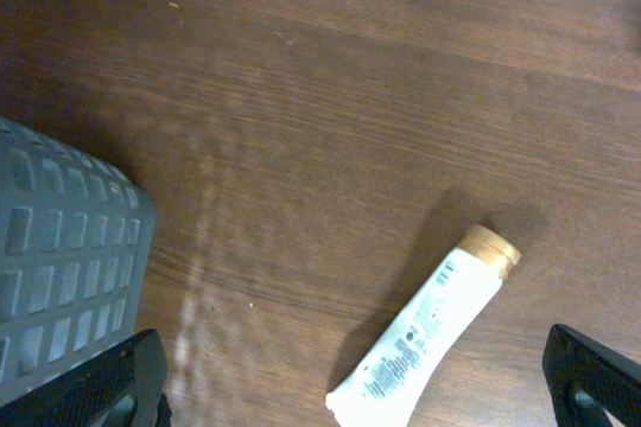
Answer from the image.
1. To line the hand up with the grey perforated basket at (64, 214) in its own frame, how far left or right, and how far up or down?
left by 7.1 inches, down by 1.2 inches
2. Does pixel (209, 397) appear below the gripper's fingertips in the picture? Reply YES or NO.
YES
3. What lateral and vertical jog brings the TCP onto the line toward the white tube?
right by 0.6 inches, down by 7.9 inches
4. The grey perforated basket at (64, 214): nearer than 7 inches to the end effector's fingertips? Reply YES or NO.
NO
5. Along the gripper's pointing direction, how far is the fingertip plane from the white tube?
5.7 inches
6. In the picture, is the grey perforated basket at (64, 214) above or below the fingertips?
above
